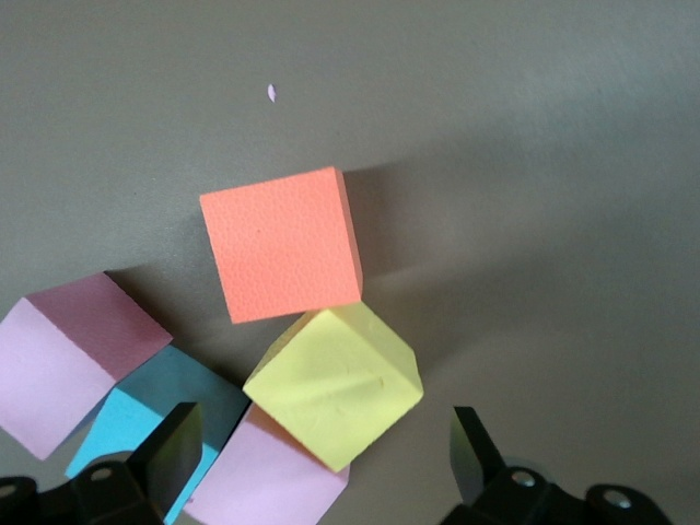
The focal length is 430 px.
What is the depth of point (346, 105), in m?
0.230
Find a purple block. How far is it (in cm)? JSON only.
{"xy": [73, 338], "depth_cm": 20.3}
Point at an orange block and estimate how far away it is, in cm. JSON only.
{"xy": [280, 234], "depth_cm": 18.2}
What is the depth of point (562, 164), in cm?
23.0
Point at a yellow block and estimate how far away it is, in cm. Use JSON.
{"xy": [336, 380], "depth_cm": 19.6}
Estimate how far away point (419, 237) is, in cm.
24.1
